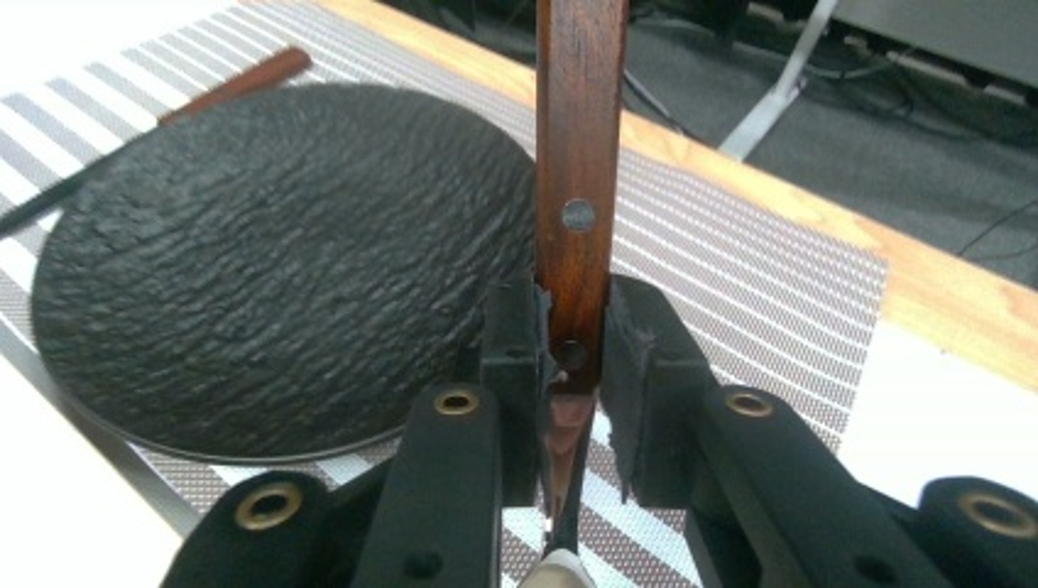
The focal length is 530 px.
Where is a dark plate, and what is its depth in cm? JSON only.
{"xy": [282, 268], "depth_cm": 23.0}
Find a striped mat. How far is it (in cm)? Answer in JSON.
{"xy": [757, 295], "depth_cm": 25.0}
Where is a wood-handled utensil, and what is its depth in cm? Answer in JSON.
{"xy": [581, 184], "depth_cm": 8.0}
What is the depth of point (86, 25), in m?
0.349
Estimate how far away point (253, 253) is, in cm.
23.3
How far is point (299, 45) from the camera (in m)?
0.352
